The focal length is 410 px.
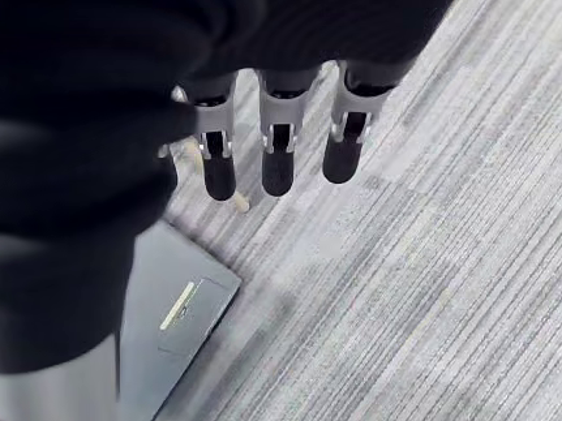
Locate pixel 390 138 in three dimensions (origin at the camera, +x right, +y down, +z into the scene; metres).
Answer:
(0.182, -0.119, 0.761)

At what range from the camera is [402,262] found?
656 millimetres

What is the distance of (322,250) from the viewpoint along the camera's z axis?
71.2 centimetres

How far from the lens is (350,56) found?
99 mm

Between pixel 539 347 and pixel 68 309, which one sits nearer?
pixel 68 309

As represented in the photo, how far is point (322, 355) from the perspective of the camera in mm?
633

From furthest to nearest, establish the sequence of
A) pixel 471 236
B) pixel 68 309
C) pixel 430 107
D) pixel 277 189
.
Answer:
pixel 430 107 → pixel 471 236 → pixel 277 189 → pixel 68 309

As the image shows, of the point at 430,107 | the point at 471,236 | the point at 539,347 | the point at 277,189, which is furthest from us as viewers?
the point at 430,107

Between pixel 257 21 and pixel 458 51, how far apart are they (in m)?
0.810

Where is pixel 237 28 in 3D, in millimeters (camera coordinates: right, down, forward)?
(-7, -29, 68)

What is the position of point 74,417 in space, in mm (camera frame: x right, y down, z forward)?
(-34, 34, 61)

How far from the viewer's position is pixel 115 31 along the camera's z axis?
4.9cm

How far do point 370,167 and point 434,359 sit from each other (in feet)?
1.074

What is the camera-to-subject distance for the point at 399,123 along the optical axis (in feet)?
2.524

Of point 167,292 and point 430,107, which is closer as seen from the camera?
point 167,292

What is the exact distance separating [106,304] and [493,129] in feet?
2.416

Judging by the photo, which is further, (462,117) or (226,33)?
(462,117)

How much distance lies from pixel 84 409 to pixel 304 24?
3.24 inches

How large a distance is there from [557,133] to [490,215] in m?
0.147

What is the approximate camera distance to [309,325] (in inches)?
26.03

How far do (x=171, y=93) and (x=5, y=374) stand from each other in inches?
1.95

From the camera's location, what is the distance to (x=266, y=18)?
81mm

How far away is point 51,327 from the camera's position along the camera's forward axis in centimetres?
5.6
